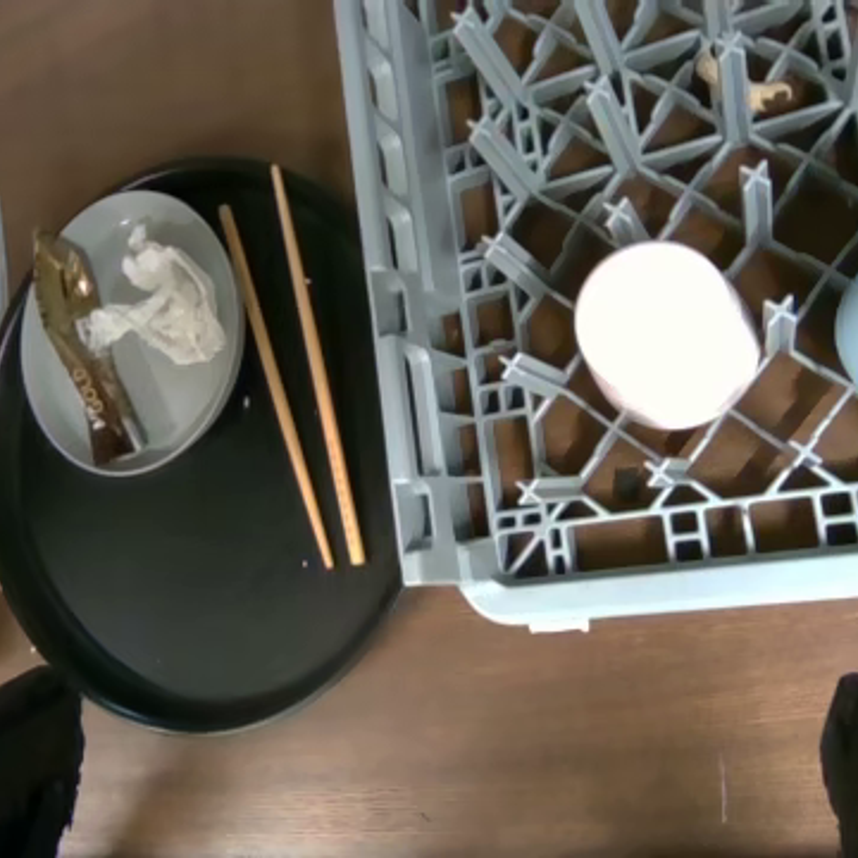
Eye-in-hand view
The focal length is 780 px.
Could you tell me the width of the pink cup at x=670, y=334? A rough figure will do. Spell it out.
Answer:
six centimetres
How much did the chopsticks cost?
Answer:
Can't tell from the photo.
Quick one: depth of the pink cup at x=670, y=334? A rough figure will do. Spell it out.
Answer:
twenty-nine centimetres
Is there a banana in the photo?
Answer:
No, there is no banana in the photo.
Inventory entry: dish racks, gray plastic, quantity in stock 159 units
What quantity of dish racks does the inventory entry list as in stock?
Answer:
The entry lists 159 units in stock.
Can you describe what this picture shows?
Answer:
A black oval tray holding two chopsticks and a small dish with a crumpled tissue and a wrapper sits on a wooden surface beside a gray plastic rack with a white cup-like object in it.
